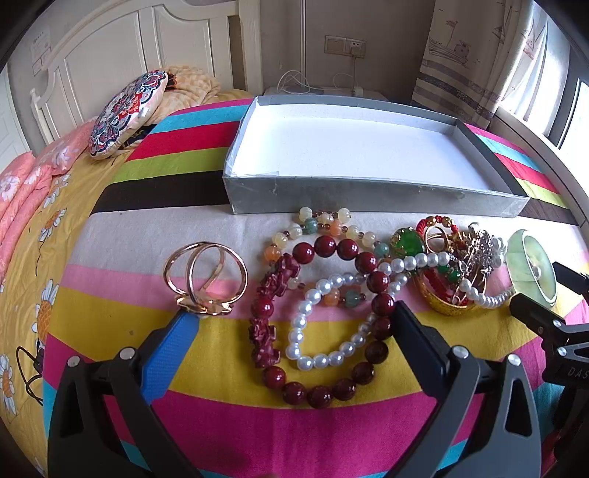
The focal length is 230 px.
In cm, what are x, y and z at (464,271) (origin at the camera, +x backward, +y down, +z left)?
(-10.6, 1.7, -10.1)

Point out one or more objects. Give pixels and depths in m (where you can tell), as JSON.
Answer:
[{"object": "cream headboard", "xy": [110, 55]}, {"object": "round patterned cushion", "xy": [127, 114], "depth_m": 0.442}, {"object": "striped blanket", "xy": [206, 367], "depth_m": 0.097}]

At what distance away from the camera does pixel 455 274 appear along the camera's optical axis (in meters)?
0.107

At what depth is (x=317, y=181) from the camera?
0.440 ft

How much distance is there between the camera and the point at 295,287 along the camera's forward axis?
12.2cm

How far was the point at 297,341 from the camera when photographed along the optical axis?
0.329 ft

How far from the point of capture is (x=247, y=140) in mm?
190

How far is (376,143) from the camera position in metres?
0.215

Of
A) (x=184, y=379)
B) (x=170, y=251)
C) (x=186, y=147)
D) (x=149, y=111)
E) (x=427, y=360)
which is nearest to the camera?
(x=427, y=360)

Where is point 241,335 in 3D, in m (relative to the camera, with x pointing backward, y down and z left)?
(-0.108, 0.048, 0.027)

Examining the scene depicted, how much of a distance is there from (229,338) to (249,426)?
48 millimetres

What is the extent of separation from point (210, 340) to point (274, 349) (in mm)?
36

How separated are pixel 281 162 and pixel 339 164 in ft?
0.168

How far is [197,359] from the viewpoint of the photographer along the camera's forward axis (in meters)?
0.099

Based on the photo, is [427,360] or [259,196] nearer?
[427,360]

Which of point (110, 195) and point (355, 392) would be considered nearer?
point (355, 392)

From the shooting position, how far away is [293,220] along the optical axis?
0.505 feet

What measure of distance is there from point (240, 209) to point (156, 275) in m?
0.073
